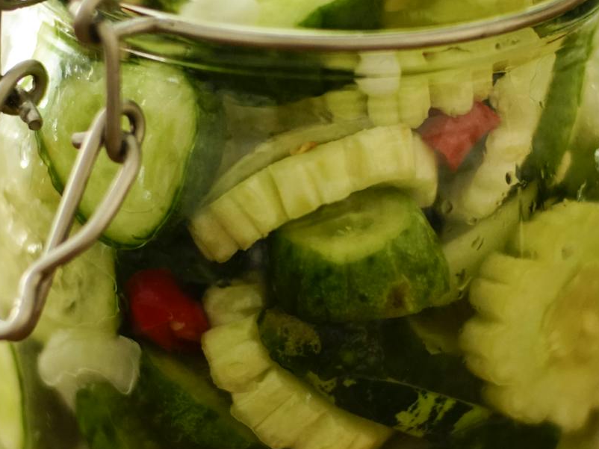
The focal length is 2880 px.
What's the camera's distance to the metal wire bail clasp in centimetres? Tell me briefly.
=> Around 45.4cm.
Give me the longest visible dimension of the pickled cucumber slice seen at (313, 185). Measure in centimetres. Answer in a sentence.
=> It measures roughly 3.8cm.
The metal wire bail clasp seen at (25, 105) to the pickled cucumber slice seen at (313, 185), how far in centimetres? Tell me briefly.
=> Approximately 5.2cm.
